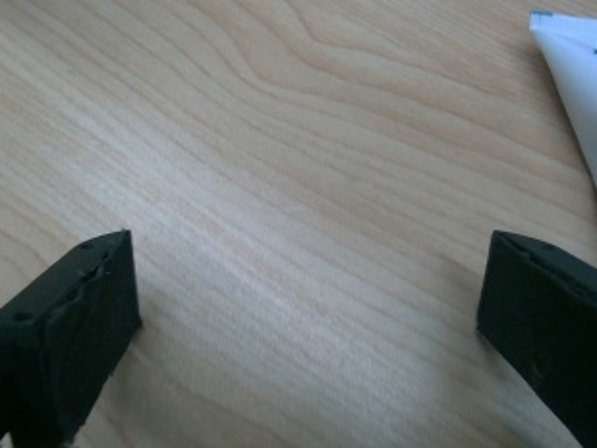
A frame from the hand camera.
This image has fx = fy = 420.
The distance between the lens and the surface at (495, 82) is 0.14 m.
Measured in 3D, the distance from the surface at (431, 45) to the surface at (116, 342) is 0.13 m.
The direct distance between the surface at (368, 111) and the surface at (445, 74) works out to 0.03 m.
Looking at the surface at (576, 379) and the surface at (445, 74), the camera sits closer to the surface at (576, 379).
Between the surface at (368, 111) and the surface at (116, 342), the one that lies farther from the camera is the surface at (368, 111).
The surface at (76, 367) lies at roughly 0.06 m from the camera.
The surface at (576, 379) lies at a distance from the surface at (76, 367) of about 0.08 m.
